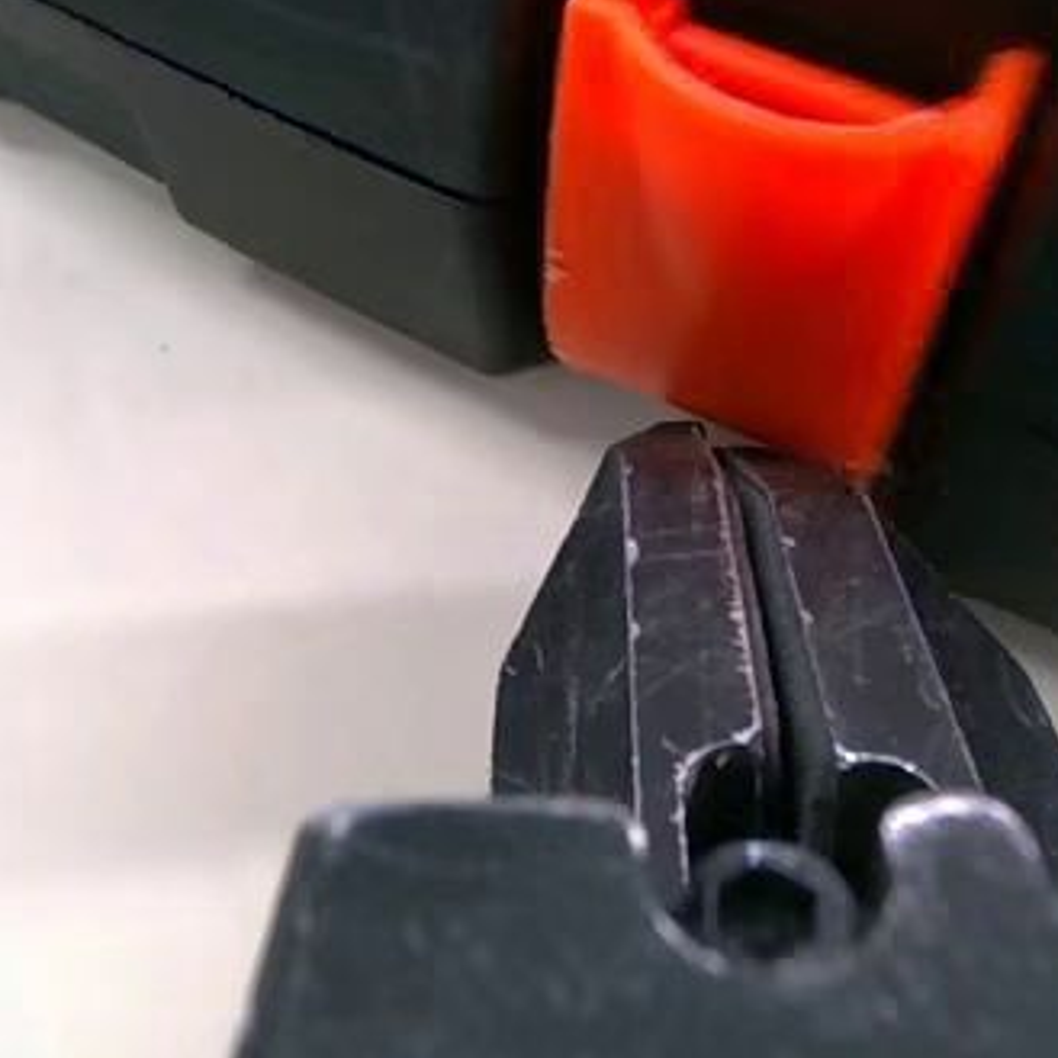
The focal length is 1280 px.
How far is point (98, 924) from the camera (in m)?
0.091
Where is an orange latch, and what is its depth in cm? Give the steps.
Position in the image: (776, 249)
Endpoints: (553, 108), (959, 271)
Size in pixels = sqrt((959 - 553)**2 + (271 - 108)**2) = 437 px
Physical size ~ 2.7 cm
Distance from the camera = focal length * physical size / size in pixels = 1280 * 2.7 / 437 = 7.9 cm
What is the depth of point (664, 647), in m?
0.065
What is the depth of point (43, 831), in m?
0.094
